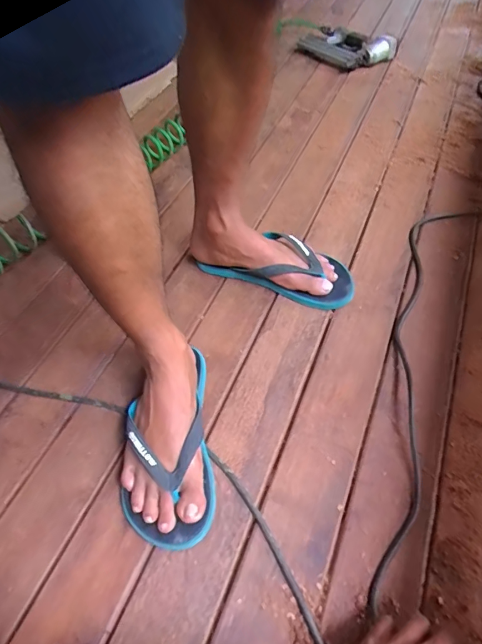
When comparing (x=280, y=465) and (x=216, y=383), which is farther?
(x=216, y=383)

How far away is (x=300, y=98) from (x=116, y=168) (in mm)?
917

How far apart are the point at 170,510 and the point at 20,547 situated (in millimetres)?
173

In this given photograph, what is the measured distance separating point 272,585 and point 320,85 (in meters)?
1.140

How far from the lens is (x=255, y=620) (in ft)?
1.453

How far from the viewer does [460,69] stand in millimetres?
1144

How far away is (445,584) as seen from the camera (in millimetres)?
454

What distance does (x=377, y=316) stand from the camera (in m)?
0.673

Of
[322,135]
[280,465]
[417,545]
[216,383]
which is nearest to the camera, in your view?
[417,545]

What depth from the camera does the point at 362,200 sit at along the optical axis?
848mm

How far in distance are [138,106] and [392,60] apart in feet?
2.282

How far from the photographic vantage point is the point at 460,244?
2.494 ft

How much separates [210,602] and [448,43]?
4.855 feet

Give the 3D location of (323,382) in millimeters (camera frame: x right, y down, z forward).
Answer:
(112, 83, 605)

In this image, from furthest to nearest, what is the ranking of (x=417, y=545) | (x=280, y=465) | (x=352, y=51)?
(x=352, y=51) > (x=280, y=465) > (x=417, y=545)

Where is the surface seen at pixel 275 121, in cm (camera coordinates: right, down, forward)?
(7.8, -45.8, 101.7)

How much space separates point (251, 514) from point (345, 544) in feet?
0.350

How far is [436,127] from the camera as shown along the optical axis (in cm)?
99.2

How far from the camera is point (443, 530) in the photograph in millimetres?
484

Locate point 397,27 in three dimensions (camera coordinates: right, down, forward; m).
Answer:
(0.477, -0.896, 1.356)

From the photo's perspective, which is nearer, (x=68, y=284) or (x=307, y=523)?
(x=307, y=523)

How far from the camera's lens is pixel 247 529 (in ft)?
1.627

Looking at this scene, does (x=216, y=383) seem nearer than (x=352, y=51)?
Yes
